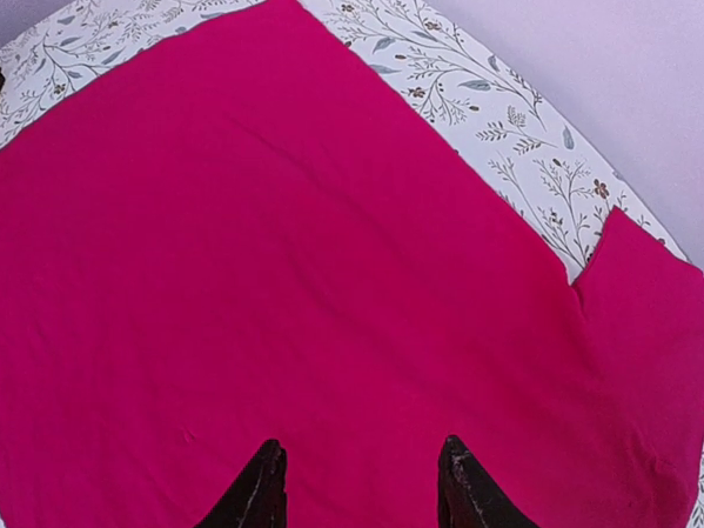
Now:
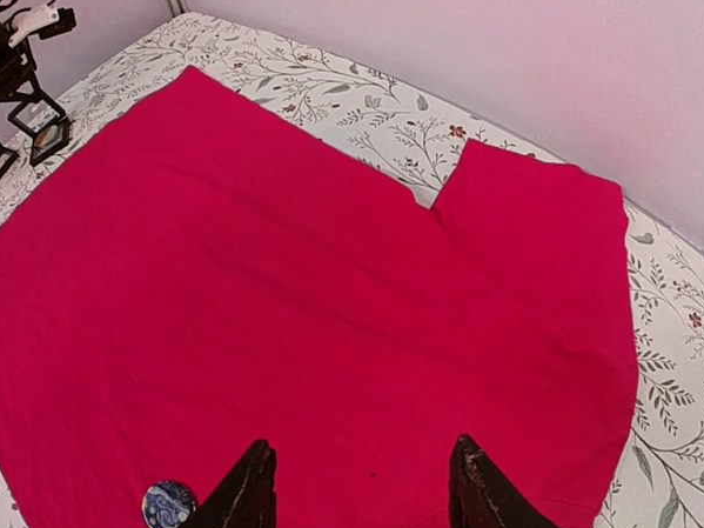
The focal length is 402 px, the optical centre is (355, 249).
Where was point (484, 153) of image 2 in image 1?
[627, 229]
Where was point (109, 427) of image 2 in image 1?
[148, 489]
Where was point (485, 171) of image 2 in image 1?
[625, 252]
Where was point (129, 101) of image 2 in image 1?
[195, 16]
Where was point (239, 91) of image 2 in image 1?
[349, 44]
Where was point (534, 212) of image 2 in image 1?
[658, 314]
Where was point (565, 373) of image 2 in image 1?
[646, 491]
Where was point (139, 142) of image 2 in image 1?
[205, 79]
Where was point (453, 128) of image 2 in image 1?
[597, 184]
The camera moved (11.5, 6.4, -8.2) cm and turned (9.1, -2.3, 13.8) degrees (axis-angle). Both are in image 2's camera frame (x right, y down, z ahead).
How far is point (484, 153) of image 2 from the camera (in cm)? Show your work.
In image 1: (627, 229)
Lens distortion: too large to triangulate
Depth: about 36.9 cm
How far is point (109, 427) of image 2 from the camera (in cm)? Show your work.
In image 1: (148, 489)
Lens distortion: too large to triangulate
Depth: about 25.5 cm
